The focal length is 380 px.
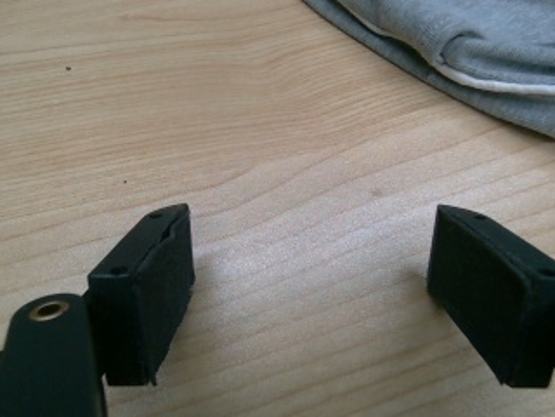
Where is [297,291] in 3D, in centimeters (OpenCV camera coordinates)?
(0.5, 2.3, 10.4)

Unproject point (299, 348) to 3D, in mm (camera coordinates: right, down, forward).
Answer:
(6, 36, 96)

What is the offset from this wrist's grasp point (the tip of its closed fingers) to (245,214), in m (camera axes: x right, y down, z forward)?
(-0.018, -0.006, 0.002)

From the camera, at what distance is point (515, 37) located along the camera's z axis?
0.478 feet

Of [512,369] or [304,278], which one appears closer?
[512,369]

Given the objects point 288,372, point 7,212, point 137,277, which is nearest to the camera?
point 137,277

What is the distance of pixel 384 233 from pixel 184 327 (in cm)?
6.2

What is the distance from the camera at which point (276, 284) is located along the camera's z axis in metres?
0.105

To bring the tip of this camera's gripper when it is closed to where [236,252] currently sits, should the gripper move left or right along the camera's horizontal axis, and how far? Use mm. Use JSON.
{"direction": "left", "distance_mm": 20}

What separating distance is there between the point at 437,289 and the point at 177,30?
0.471 feet

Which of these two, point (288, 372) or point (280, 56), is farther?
point (280, 56)

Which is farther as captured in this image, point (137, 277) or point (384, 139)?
point (384, 139)

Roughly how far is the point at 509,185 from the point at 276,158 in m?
0.075

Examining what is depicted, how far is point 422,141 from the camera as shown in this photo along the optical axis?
130 mm

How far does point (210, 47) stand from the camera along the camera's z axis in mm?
155

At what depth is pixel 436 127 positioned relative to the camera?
0.436ft

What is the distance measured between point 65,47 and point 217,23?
64 millimetres

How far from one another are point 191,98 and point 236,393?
10.2 centimetres

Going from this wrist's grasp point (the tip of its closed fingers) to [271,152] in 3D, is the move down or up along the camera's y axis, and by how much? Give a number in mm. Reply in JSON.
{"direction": "up", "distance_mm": 27}

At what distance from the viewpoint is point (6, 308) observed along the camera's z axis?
0.332 feet

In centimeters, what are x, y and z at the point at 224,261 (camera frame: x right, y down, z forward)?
(-1.5, 1.5, 10.8)

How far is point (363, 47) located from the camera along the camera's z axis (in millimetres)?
155

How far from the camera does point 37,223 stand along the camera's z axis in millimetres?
114

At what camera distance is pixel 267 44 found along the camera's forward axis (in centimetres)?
15.6

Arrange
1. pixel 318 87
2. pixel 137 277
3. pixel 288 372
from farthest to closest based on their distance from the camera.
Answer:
pixel 318 87 > pixel 288 372 > pixel 137 277

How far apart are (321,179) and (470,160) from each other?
51 millimetres

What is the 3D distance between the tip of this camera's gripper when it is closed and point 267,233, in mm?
12
